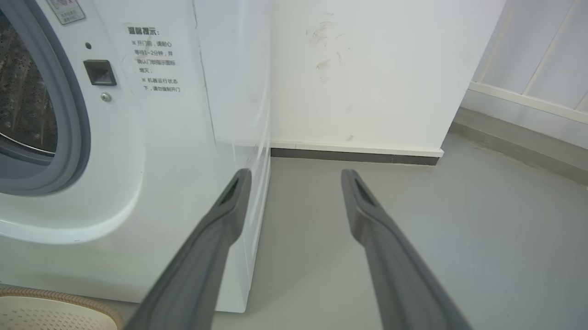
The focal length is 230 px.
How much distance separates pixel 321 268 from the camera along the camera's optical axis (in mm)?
569

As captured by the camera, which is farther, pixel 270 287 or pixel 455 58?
pixel 455 58

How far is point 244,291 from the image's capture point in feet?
1.392

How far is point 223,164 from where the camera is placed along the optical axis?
9.74 inches

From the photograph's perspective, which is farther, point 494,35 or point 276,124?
point 494,35

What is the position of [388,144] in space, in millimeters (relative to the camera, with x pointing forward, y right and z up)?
(907, 383, 73)

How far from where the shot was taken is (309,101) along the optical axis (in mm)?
832

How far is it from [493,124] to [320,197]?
43.62 inches

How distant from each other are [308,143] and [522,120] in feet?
3.998

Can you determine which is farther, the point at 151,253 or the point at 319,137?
the point at 319,137

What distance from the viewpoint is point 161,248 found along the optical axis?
322mm

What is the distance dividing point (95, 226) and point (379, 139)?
873mm

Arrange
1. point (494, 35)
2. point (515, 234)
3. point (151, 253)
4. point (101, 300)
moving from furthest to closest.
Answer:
point (494, 35), point (515, 234), point (101, 300), point (151, 253)

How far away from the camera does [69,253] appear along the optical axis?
1.123 ft

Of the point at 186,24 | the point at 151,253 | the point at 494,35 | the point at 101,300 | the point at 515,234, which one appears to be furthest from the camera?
the point at 494,35

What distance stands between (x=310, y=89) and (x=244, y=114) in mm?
527

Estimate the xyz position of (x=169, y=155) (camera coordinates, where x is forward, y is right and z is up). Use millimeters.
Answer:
(225, -123, 7)

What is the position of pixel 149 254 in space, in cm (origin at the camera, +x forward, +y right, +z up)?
(33.3, -21.4, -13.8)

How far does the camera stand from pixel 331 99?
822 millimetres

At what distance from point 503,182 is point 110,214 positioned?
4.016 feet

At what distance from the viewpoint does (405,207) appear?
0.749 metres

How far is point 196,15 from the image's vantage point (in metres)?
0.160

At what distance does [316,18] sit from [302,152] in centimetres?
48.2
